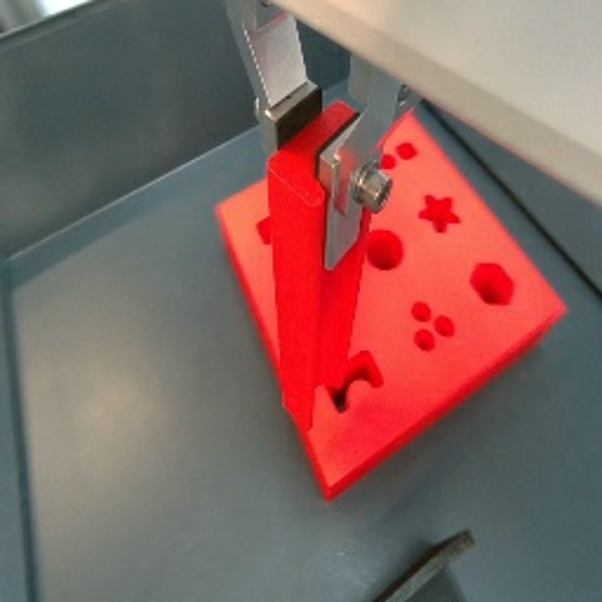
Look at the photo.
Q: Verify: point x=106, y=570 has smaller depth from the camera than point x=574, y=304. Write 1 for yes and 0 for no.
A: 1
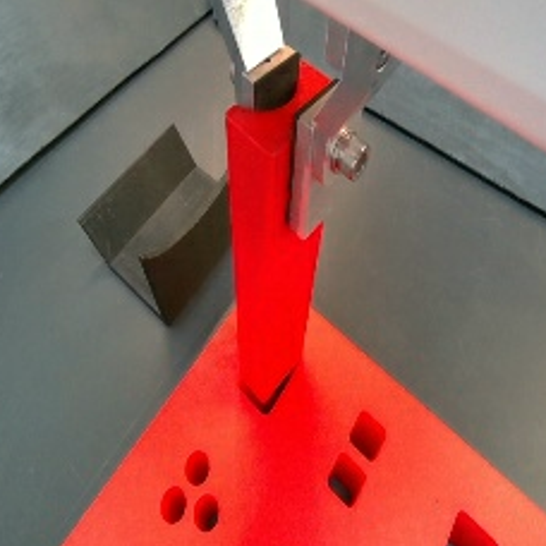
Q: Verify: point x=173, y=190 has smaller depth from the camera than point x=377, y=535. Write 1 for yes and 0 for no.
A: 0
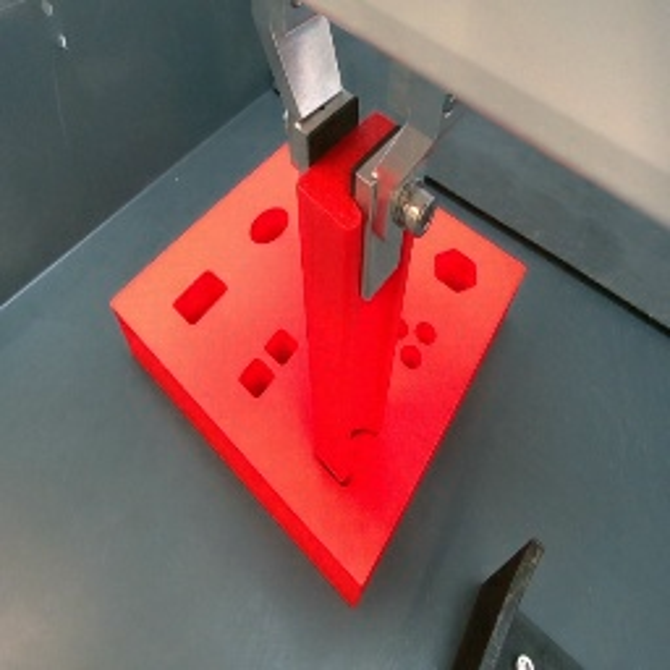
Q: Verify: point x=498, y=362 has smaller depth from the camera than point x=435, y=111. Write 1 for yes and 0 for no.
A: 0
